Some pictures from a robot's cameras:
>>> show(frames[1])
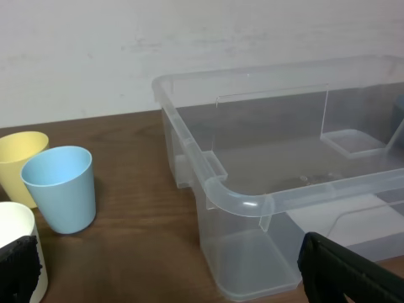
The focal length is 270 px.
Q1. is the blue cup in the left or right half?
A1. Left.

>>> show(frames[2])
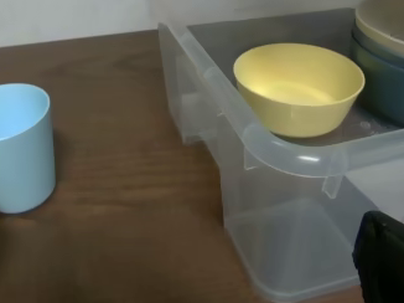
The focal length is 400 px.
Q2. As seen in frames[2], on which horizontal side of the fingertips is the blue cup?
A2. Left.

